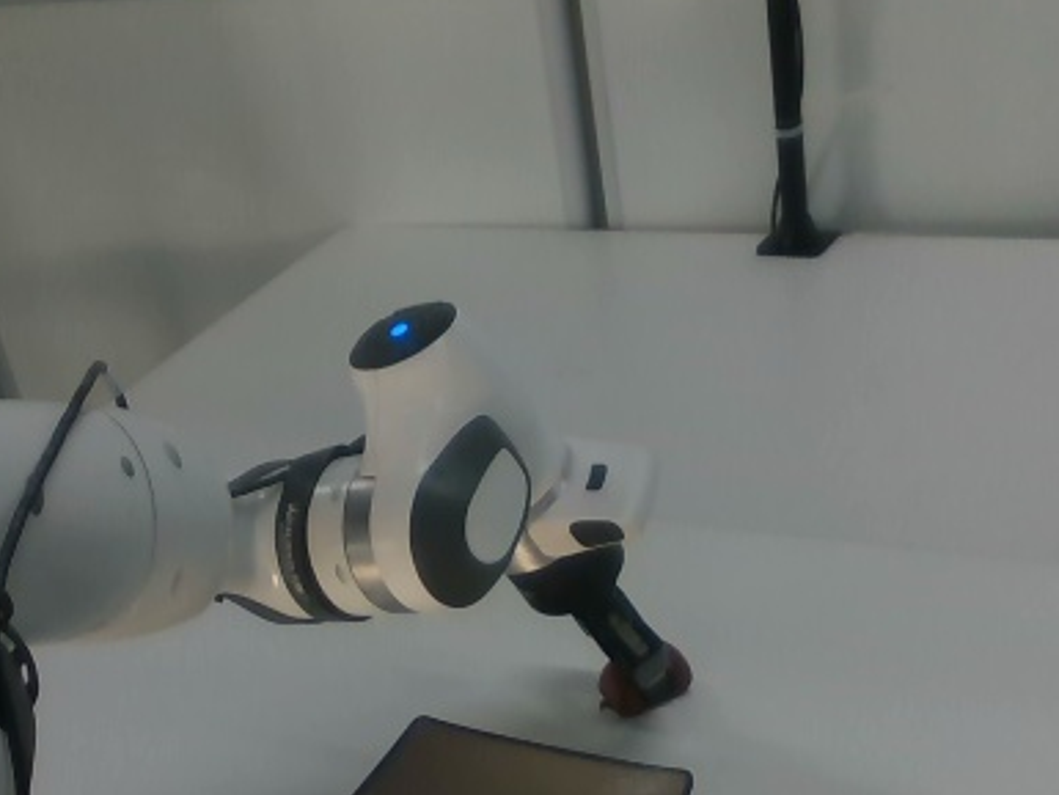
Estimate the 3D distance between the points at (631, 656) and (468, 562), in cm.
19.7
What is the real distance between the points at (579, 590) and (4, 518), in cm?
47.9
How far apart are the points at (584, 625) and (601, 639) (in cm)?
1.7
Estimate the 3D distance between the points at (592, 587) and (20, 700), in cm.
49.8
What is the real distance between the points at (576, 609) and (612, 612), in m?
0.026
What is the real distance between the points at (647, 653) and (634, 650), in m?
0.009
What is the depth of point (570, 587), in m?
1.065
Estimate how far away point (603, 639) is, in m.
1.118
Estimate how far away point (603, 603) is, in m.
1.081
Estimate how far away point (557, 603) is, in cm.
107.6
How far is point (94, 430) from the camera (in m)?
0.721
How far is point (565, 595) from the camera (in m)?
1.069
